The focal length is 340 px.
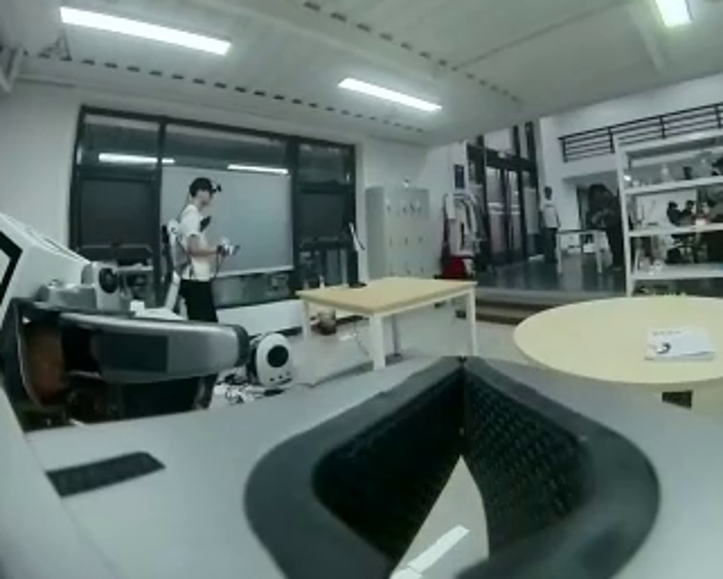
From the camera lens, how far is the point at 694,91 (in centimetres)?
463.5

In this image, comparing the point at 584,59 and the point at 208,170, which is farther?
the point at 208,170

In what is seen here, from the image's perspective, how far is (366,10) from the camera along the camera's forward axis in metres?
2.09

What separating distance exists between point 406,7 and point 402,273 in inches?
134.44

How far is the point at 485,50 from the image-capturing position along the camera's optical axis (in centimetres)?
254.0

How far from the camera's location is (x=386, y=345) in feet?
12.50

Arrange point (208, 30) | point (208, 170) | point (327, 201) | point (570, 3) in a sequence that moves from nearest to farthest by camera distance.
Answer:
point (570, 3) → point (208, 30) → point (208, 170) → point (327, 201)

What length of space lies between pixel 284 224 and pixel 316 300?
99.39 inches

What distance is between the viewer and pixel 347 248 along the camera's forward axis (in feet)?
17.50

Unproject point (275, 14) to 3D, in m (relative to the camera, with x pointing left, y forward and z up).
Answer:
(0.740, 1.975, 1.857)

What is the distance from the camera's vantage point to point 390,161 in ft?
16.98

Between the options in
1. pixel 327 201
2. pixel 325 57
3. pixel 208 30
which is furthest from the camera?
pixel 327 201

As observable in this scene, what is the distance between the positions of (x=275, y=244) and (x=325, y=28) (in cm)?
301.5

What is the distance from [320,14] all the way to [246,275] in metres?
3.34

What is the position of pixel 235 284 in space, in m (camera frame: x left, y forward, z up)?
(1.638, 4.626, 0.021)

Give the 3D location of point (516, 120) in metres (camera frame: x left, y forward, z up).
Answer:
(-2.051, 3.886, 2.263)

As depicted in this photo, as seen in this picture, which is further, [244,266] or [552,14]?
[244,266]

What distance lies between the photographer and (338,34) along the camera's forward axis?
2255 millimetres

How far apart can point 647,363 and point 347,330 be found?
399.1cm

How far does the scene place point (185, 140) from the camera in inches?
157.96

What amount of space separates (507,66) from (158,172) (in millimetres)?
4182

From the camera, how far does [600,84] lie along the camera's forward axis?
109.20 inches

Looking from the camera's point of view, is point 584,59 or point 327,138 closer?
point 584,59
